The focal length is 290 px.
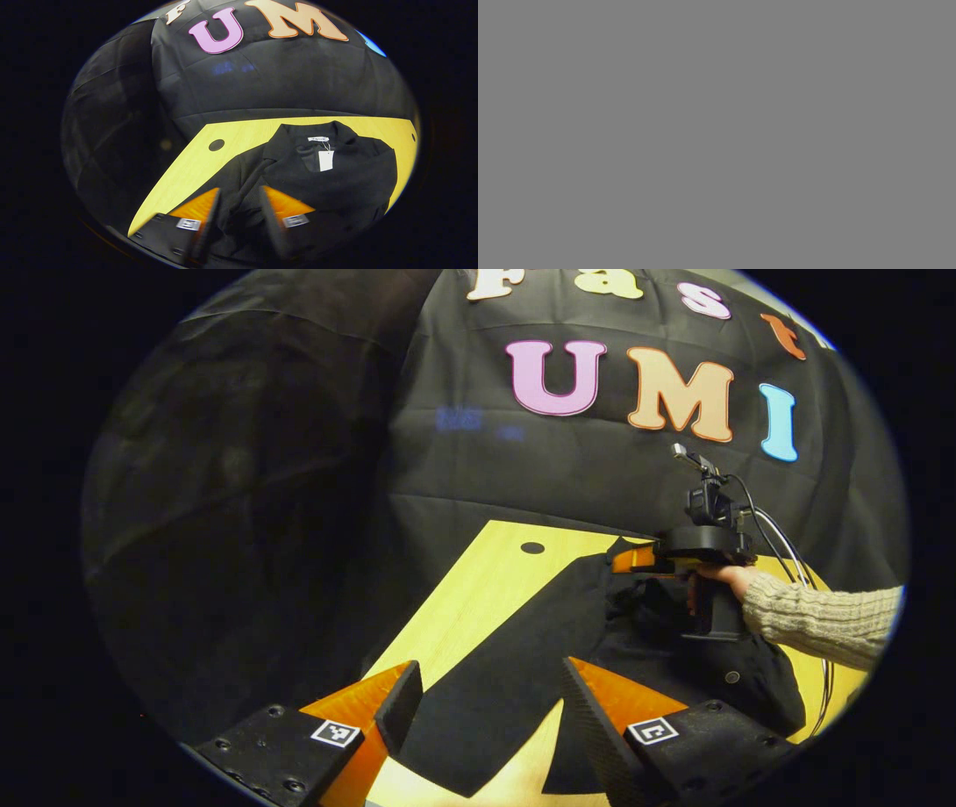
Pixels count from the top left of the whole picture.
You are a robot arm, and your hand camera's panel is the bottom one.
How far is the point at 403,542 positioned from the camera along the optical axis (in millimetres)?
973

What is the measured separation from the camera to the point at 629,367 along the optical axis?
0.575 metres

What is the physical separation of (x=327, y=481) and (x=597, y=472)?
743mm

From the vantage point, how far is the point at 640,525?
0.749 meters

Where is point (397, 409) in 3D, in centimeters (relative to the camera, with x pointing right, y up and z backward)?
(-27.6, 50.1, -83.2)

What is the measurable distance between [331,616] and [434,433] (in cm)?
71.3

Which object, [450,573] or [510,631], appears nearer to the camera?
[510,631]

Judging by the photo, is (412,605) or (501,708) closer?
(501,708)

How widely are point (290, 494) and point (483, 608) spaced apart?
1.542ft

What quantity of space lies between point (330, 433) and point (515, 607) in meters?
0.601

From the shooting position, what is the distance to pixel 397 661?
0.921ft

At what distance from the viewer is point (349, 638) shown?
0.756m

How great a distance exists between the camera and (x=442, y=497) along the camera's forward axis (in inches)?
36.02

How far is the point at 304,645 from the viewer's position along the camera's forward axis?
0.541 meters

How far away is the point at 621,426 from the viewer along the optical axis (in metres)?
0.669

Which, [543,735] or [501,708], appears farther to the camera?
[501,708]

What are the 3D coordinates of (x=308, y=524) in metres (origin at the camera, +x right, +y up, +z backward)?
(-0.393, 0.035, -0.556)
